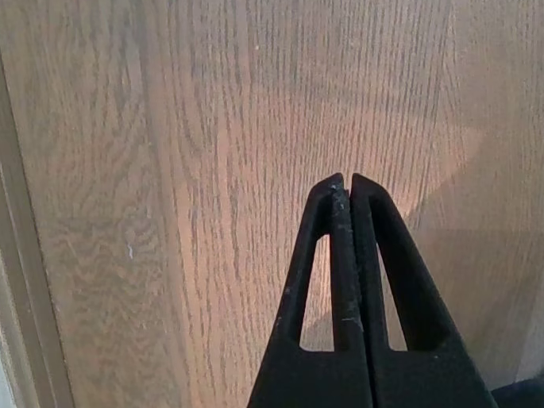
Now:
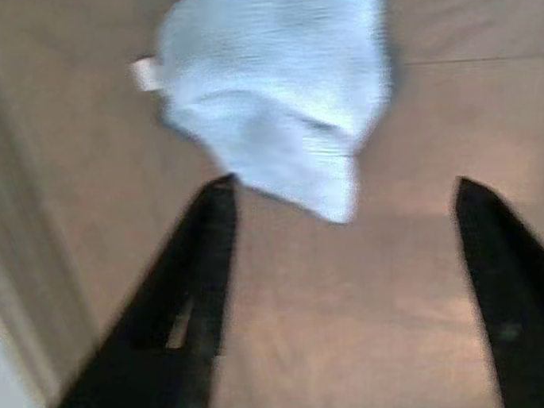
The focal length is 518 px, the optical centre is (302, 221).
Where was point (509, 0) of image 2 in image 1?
out of view
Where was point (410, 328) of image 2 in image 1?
[317, 99]
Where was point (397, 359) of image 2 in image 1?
[305, 137]
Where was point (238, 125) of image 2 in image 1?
out of view
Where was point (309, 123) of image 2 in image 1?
out of view
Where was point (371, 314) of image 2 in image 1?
[283, 82]
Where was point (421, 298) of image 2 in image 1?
[327, 63]
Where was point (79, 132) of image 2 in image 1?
out of view
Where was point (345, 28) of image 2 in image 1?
out of view
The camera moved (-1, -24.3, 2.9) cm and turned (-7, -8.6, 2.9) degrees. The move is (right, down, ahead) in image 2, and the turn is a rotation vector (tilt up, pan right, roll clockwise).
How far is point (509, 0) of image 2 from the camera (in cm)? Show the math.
Same point in image 1: out of view, so can't triangulate
Depth by eye ~ 26.6 cm
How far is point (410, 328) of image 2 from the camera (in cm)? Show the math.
Same point in image 1: (317, 99)
Lens distortion: small
With the camera's turn undone = (317, 99) rotated by (7, 8.6, -2.9) degrees = (390, 25)
Shift in y = 25 - 328 = -303 px
Pixels from centre = 25 - 221 = -196 px
Depth = (focal length * move down - pixels from centre * move ahead) / shift = (518 * (-24.3) - (-196) * 2.9) / (-303) = (-12587.4 - (-568.4)) / (-303) = -12019 / (-303) = 39.7 cm
